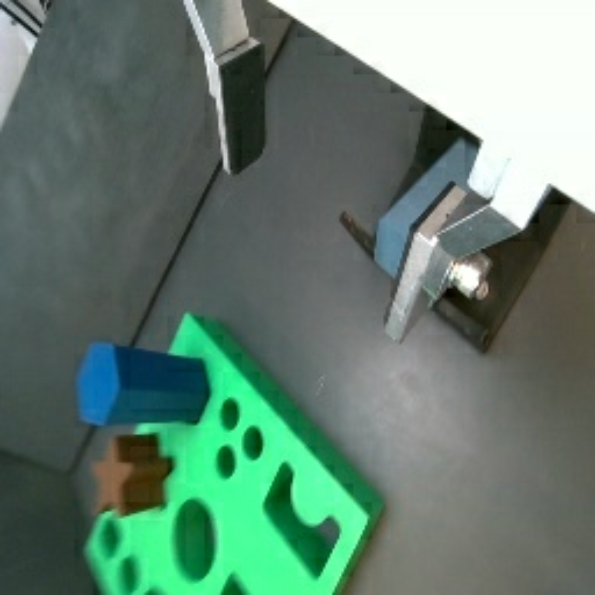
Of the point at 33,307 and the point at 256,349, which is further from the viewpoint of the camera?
the point at 33,307

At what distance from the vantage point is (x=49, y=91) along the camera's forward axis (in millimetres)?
391

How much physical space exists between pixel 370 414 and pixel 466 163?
0.567 feet

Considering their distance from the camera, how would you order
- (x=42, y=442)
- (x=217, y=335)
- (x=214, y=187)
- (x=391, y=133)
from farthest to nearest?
(x=42, y=442)
(x=214, y=187)
(x=217, y=335)
(x=391, y=133)

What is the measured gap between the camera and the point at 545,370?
0.267 meters

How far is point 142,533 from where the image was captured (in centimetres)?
36.3

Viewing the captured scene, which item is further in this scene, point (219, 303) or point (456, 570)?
point (219, 303)

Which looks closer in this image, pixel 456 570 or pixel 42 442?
pixel 456 570

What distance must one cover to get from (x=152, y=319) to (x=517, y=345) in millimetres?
403

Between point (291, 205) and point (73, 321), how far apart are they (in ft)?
0.975

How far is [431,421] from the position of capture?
0.980ft

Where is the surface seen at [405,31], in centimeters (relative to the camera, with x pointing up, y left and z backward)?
(4.1, -2.3, -7.3)

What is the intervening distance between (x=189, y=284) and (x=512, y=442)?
355mm

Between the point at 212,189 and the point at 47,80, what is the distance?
0.192m

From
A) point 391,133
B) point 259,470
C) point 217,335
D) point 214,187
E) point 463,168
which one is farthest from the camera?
point 214,187

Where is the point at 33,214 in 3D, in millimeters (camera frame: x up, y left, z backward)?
(74, 296, -416)

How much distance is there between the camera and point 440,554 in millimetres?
282

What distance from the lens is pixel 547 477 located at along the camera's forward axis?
0.844ft

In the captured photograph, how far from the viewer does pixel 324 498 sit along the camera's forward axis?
28.1 centimetres

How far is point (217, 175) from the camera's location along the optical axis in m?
0.453

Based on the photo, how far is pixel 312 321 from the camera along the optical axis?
0.363 metres

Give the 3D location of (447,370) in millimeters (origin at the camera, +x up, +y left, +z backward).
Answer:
(-44, -129, -298)

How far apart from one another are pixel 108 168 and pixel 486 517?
45.7cm
